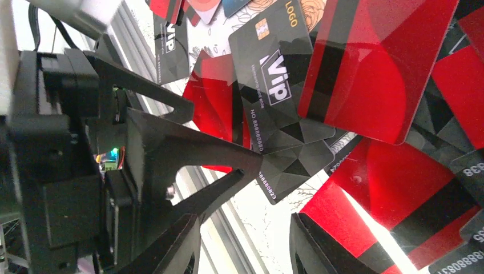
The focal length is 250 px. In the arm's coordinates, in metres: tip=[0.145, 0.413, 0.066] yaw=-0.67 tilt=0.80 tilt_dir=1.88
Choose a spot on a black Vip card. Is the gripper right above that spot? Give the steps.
Black Vip card: at (170, 33)
Where the gripper would land: (314, 196)
Gap right in the image ≈ -0.136 m
Gap up in the image ≈ 0.126 m
Image right, in the arm's axes = (cos(yaw), sin(yaw)) = (cos(-0.67), sin(-0.67)) = (0.784, -0.621)
Image up, in the arm's axes = (-sin(yaw), cos(yaw)) = (0.621, 0.784)
Move = gap right × image right + gap up × image up = -0.136 × (0.784, -0.621) + 0.126 × (0.621, 0.784) = (-0.028, 0.183) m
Target = tip + move = (0.145, 0.413) + (-0.028, 0.183) = (0.117, 0.596) m
Distance to move = √((-0.028)² + 0.183²) = 0.185 m
Lined up (within 0.02 m)? 0.185 ≥ 0.02, so no
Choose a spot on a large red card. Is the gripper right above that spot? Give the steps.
Large red card: at (380, 35)
Where the gripper would land: (314, 196)
Gap right in the image ≈ 0.035 m
Gap up in the image ≈ 0.079 m
Image right, in the arm's axes = (cos(yaw), sin(yaw)) = (cos(-0.67), sin(-0.67)) = (0.784, -0.621)
Image up, in the arm's axes = (-sin(yaw), cos(yaw)) = (0.621, 0.784)
Move = gap right × image right + gap up × image up = 0.035 × (0.784, -0.621) + 0.079 × (0.621, 0.784) = (0.076, 0.040) m
Target = tip + move = (0.145, 0.413) + (0.076, 0.040) = (0.221, 0.453) m
Distance to move = √(0.076² + 0.040²) = 0.086 m
Lined up (within 0.02 m)? 0.086 ≥ 0.02, so no
